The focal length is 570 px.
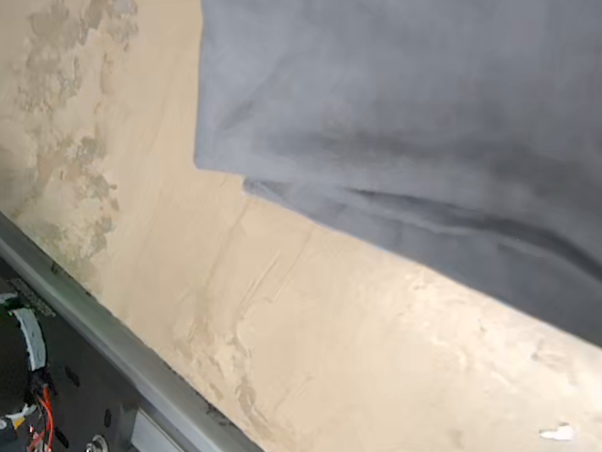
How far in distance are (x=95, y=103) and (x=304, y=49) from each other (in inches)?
6.70

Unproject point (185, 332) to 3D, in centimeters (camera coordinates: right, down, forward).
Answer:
(-5.4, 4.7, 27.6)

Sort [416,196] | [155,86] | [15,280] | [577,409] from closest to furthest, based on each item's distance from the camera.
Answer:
[416,196]
[577,409]
[155,86]
[15,280]

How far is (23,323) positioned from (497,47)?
0.990 ft

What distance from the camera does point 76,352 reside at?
1.057ft

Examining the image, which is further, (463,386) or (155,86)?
(155,86)

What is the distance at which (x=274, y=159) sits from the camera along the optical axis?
17.5cm

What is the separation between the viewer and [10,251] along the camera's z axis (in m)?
0.38

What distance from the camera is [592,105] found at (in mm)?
124

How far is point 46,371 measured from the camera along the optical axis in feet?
1.12

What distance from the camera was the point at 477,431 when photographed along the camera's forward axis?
187 millimetres

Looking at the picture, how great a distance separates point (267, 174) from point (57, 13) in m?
0.20

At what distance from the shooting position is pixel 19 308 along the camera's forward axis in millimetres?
353

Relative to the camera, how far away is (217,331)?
262mm

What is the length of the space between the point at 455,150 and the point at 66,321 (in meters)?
0.27

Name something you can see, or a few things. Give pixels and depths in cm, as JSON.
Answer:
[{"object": "gray shirt", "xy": [591, 28], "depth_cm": 12.5}]

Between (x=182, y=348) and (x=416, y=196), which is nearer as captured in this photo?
(x=416, y=196)

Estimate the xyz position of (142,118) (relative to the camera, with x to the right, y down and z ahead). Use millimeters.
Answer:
(-75, -48, 279)
